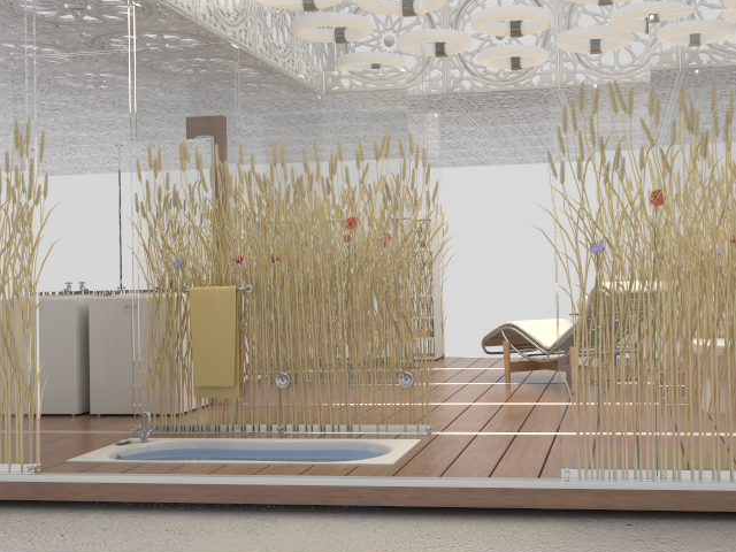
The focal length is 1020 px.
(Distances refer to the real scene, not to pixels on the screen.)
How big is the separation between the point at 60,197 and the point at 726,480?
534 cm

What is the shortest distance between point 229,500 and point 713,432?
218 cm

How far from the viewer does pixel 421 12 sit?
228 inches

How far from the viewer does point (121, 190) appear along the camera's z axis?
24.9ft

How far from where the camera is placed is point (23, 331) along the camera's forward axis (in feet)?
16.4

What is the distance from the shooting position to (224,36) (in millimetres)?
6067

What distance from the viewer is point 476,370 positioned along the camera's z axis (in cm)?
932

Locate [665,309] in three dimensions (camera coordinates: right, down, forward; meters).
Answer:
(1.26, 0.14, 4.26)

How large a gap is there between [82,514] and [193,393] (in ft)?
4.30

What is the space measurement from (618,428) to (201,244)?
2852 mm

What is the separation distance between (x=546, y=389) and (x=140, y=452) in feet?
10.7

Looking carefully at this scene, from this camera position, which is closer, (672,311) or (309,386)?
(672,311)

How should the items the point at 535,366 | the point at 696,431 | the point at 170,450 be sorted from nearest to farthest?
the point at 696,431
the point at 170,450
the point at 535,366

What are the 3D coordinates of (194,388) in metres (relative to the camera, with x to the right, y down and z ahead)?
(-1.01, 0.65, 6.07)

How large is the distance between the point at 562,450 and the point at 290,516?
4.13 feet

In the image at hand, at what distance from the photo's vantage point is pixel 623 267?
14.1ft

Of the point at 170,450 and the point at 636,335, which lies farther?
the point at 170,450

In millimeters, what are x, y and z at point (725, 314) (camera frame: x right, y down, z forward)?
(1498, 163, 4199)

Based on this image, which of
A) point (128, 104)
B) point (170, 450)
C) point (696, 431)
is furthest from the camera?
point (128, 104)

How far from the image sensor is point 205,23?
610cm

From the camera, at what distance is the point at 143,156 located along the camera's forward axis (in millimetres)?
6203

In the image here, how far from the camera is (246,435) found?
5.99 m

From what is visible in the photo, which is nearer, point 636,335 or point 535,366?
point 636,335
